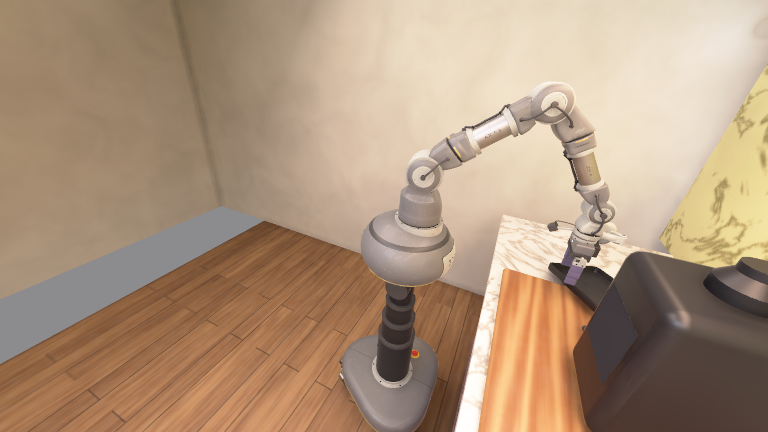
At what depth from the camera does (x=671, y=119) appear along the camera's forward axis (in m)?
1.357

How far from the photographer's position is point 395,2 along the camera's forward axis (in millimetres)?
1657

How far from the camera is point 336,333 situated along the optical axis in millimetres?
1834

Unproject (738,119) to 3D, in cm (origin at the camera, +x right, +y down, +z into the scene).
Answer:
(143.1, -38.9, 113.8)

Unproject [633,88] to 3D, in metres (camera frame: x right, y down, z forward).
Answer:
(1.212, -0.619, 1.370)

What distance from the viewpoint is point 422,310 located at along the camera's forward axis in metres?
2.053

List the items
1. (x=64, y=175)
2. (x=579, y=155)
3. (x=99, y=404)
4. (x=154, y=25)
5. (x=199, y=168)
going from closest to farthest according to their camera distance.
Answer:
(x=579, y=155)
(x=99, y=404)
(x=64, y=175)
(x=154, y=25)
(x=199, y=168)

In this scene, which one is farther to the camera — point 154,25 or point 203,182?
point 203,182

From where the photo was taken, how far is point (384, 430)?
1167 mm

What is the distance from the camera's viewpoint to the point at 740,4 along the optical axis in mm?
1135

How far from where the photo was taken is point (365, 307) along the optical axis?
2.044 meters

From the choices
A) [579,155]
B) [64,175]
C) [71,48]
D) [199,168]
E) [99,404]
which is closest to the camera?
[579,155]

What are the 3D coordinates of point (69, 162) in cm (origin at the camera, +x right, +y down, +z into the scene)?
(-227.0, -38.6, 203.5)

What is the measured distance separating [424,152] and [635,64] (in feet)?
4.185

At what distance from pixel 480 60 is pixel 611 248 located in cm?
117.4

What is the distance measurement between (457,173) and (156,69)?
8.597 ft

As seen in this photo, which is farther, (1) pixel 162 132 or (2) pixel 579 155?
(1) pixel 162 132

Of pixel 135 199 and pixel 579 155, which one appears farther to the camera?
pixel 135 199

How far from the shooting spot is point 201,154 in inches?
113.74

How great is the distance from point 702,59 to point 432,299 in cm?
191.2

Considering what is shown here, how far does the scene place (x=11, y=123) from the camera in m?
1.759

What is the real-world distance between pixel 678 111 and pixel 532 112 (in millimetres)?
1223

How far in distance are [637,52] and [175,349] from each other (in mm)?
2890
